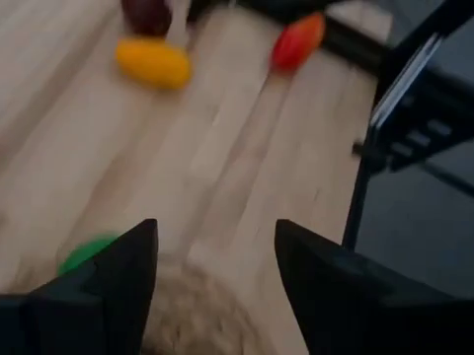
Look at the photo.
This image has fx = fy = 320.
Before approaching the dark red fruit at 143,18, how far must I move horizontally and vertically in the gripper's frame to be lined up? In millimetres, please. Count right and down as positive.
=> [-80, -120]
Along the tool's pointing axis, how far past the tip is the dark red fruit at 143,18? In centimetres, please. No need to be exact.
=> 42
